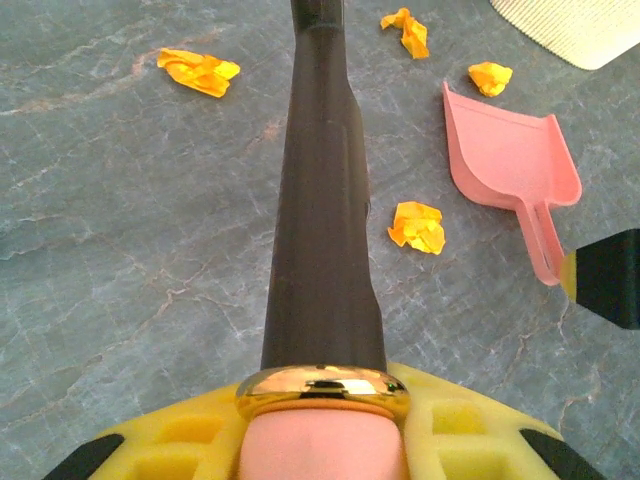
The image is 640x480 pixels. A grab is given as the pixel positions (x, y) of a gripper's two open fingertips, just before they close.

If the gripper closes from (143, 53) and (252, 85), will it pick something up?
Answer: Yes

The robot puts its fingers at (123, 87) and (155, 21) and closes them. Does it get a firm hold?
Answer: No

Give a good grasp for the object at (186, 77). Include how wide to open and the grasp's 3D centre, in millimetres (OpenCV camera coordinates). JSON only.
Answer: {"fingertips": [[142, 50], [246, 98]], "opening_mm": 87, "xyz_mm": [-95, -132, 312]}

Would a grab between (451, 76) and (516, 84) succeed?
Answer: Yes

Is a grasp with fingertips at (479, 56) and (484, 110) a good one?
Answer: Yes

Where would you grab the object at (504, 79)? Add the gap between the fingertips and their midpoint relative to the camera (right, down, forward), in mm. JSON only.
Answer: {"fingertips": [[475, 103], [496, 62]], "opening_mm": 75, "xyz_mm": [183, -170, 418]}

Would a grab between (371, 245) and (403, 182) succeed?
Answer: No

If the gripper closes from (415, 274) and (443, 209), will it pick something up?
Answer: Yes

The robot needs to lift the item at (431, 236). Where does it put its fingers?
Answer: [[392, 194], [438, 267]]

